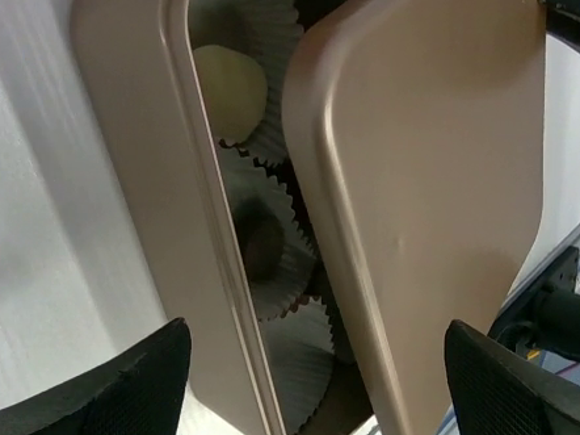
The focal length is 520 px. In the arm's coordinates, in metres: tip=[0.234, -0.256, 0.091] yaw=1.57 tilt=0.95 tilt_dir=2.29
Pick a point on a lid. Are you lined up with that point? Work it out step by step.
Lid: pixel (412, 91)
Where the gripper would land, going straight down: (169, 271)
Error right in the picture ≈ 0.043 m
Error up in the picture ≈ 0.066 m
Picture right, in the arm's axes = (cos(yaw), sin(yaw)) = (cos(1.57), sin(1.57)) = (0.001, 1.000)
Picture up, in the arm's axes = (-sin(yaw), cos(yaw)) = (-1.000, 0.001)
Move = error right × picture right + error up × picture up = 0.043 × (0.001, 1.000) + 0.066 × (-1.000, 0.001) = (-0.066, 0.043) m
Target = tip + move = (0.234, -0.256) + (-0.066, 0.043) = (0.168, -0.213) m
Distance to move = √((-0.066)² + 0.043²) = 0.079 m
Lined up (within 0.02 m)? 0.079 ≥ 0.02, so no
